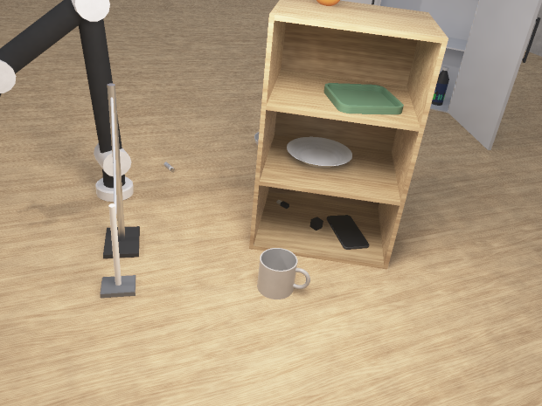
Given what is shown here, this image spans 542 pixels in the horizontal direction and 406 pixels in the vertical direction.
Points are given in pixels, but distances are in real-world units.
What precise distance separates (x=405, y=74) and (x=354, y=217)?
427 mm

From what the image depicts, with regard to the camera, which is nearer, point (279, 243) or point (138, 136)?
point (279, 243)

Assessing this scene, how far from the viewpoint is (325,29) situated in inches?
50.60

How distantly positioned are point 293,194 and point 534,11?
1.10m

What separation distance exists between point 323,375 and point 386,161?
632 millimetres

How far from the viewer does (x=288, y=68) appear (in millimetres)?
1350

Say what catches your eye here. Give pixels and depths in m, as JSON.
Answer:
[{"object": "tray", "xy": [363, 99], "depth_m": 1.201}, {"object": "phone", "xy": [347, 232], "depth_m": 1.386}, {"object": "plate", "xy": [319, 152], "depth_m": 1.371}, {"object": "mug", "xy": [279, 280], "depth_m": 1.130}]

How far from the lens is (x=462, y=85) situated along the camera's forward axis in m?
2.23

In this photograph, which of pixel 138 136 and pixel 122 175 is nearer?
pixel 122 175

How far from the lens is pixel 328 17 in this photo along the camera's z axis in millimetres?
1049

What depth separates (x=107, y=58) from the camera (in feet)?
4.15

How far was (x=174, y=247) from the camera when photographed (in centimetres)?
129.2

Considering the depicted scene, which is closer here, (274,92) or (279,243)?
(274,92)

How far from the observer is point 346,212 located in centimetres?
149.1

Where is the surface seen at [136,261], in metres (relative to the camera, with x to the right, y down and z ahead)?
(-0.323, 0.141, 1.232)

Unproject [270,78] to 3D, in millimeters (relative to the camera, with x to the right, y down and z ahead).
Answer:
(-1, -276, 1114)

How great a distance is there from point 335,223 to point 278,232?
17.1 centimetres

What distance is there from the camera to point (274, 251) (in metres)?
1.19
